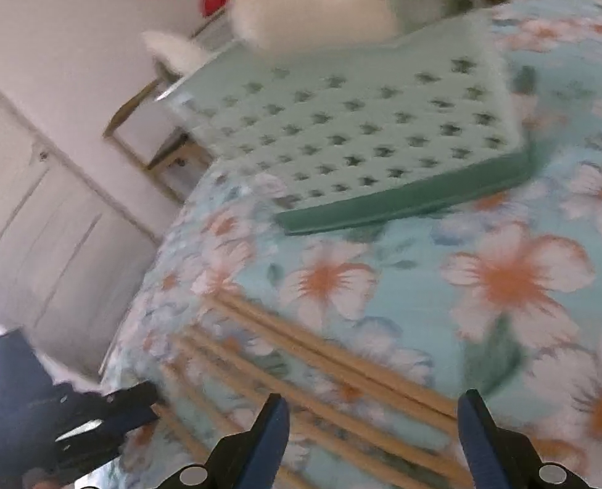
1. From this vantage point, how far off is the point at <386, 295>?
0.23 metres
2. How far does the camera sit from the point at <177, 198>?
1.76 metres
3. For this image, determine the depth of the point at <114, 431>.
0.22 metres
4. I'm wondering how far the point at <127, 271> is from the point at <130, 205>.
0.33 metres
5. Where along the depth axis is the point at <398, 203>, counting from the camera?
0.26 metres
